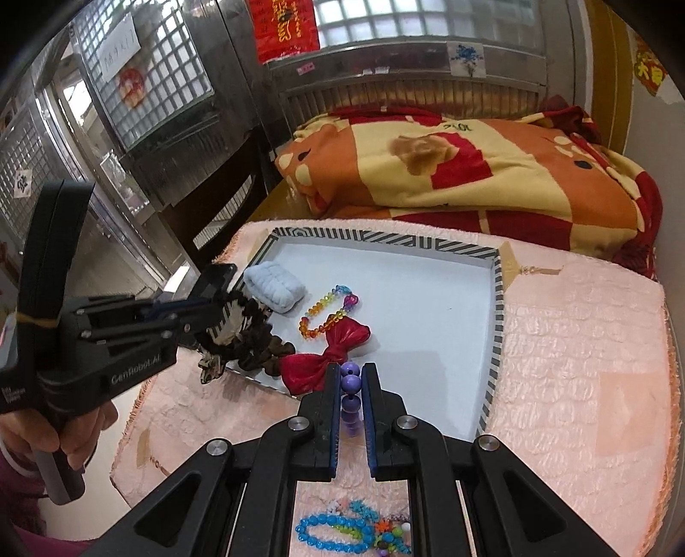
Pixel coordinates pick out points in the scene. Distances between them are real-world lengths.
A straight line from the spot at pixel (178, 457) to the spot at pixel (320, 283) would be 30.5 cm long.
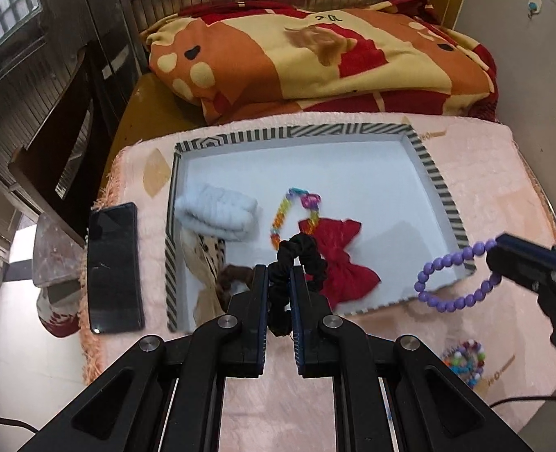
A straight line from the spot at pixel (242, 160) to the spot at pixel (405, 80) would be 27.4 cm long.
